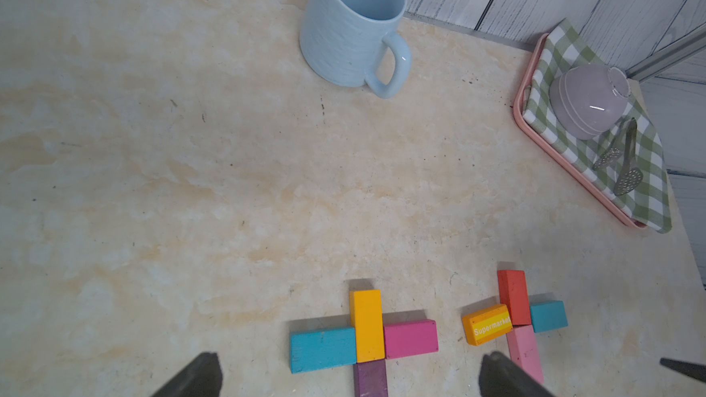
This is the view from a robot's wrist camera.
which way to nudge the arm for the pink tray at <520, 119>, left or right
right

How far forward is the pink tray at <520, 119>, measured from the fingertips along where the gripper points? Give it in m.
0.352

